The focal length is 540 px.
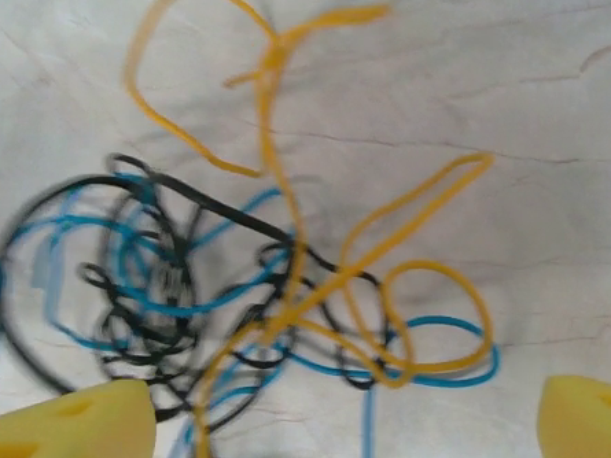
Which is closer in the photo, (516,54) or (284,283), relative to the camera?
(516,54)

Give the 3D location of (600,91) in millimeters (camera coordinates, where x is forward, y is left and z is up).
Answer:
(123, -70, 33)

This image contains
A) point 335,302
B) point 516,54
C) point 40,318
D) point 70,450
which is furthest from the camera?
point 40,318

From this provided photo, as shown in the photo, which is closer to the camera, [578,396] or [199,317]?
[578,396]

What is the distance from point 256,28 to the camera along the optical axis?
0.515ft

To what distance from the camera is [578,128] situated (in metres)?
0.125

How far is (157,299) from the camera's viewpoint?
0.563ft

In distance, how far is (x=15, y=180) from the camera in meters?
0.195

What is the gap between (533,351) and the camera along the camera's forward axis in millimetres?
131

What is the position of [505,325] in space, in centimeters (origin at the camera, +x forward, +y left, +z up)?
(13.3, -5.0, -2.4)

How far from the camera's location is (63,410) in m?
0.082

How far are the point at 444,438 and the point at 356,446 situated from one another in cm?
2.4

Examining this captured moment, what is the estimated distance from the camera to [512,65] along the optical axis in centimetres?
13.0

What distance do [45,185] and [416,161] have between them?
0.129 m

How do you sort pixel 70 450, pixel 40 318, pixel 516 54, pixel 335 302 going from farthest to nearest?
1. pixel 40 318
2. pixel 335 302
3. pixel 516 54
4. pixel 70 450

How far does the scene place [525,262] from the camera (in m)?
0.131

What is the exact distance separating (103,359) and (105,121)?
78 mm

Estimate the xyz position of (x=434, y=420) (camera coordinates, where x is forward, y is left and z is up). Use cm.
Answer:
(14.1, -3.4, -5.0)

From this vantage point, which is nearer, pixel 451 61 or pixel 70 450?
pixel 70 450

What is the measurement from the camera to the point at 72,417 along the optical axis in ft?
0.262

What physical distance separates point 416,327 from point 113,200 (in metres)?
0.105

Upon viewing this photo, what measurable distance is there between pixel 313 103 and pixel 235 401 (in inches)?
3.56

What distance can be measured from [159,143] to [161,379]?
0.242 ft
